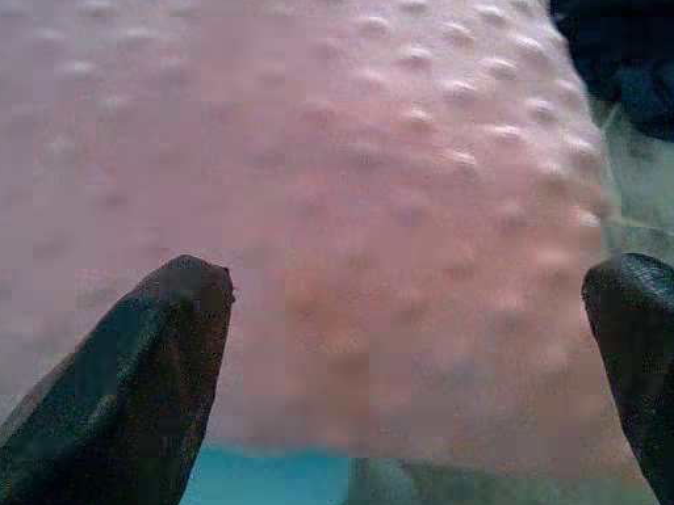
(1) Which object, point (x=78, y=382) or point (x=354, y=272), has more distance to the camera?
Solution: Point (x=354, y=272) lies farther out.
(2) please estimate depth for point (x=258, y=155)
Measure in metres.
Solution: Roughly 0.139 m.
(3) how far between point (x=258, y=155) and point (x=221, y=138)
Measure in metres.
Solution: Around 0.011 m, point to point.
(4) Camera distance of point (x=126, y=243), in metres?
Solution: That's 0.133 m.
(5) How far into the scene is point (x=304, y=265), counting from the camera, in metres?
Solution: 0.129 m.
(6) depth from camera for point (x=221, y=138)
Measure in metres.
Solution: Roughly 0.141 m from the viewpoint.
